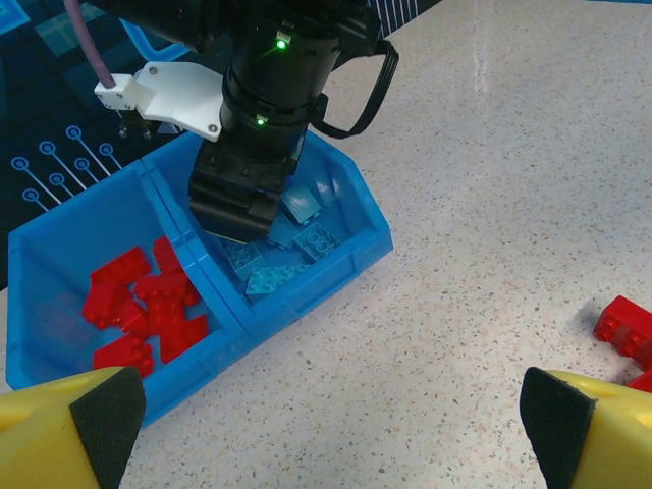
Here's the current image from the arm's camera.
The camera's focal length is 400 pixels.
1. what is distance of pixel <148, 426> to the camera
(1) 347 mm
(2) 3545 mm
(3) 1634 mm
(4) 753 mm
(1)
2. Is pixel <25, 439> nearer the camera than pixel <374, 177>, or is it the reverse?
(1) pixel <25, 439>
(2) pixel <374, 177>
(1)
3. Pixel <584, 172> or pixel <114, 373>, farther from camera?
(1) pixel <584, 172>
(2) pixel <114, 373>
(1)
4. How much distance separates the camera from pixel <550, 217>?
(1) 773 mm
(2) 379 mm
(2)
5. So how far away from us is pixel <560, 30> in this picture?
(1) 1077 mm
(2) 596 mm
(2)
